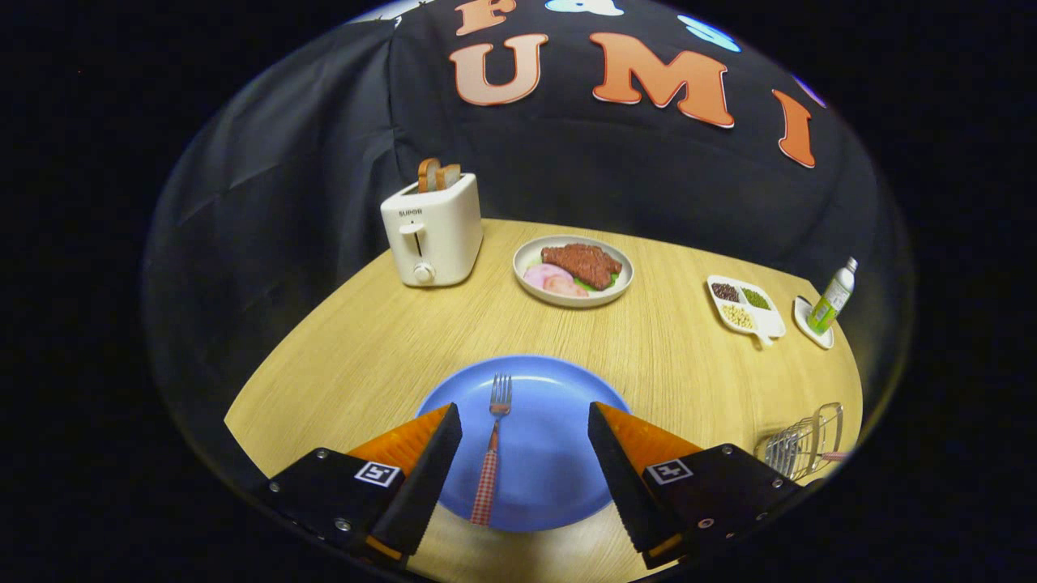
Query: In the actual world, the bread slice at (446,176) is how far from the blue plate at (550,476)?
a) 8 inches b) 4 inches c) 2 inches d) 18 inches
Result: d)
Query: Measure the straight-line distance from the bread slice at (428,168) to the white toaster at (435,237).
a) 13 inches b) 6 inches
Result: b)
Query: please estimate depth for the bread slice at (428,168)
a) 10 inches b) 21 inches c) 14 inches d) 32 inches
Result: c)
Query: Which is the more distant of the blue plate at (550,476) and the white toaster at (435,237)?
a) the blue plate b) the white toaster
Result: b)
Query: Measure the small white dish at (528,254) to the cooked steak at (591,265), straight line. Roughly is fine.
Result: 5 inches
